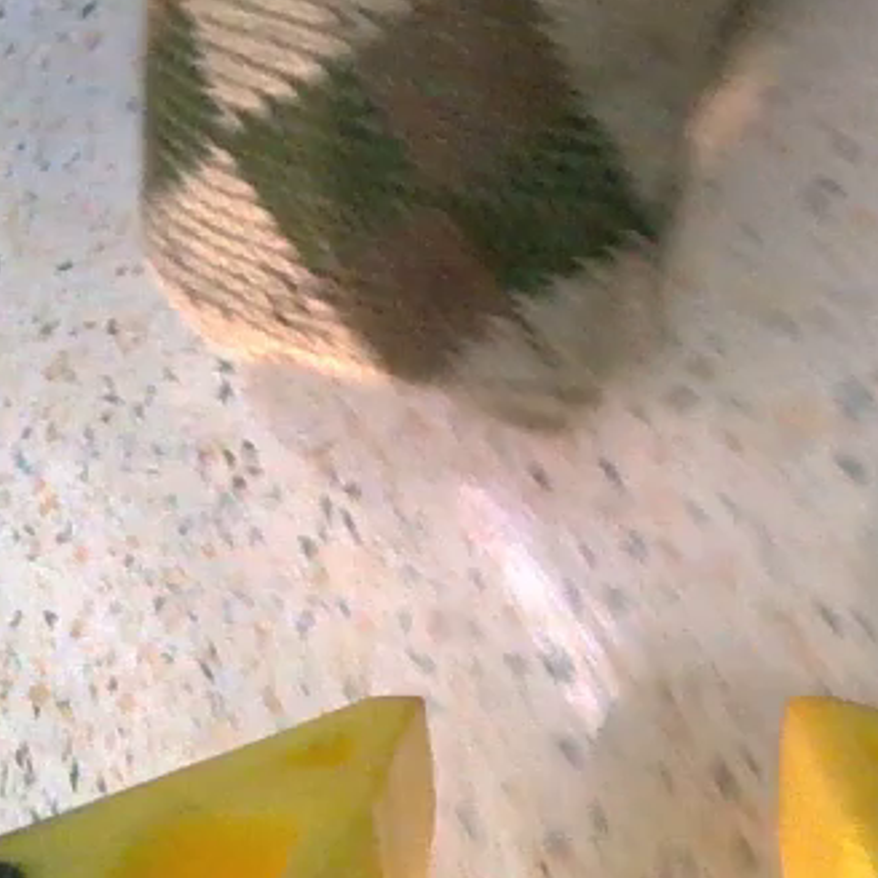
how far left-right is the roll located at [429, 116] relative to the hand
In cm, please. Format: JSON Count right as positive.

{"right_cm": -1.4}

The roll located at [429, 116] — how far ahead of the fingertips along the approach axis (cm)? Format: JSON

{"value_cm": 1.3}

What's the end-effector-frame vertical offset between the gripper's line and the roll located at [429, 116] (cm)? Format: JSON Count up as positive.

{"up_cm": 5.3}

